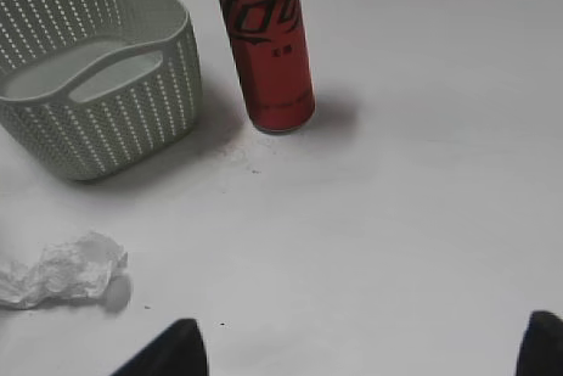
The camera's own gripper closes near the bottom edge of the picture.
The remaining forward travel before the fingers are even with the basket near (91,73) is 30 cm.
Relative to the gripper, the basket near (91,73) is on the left.
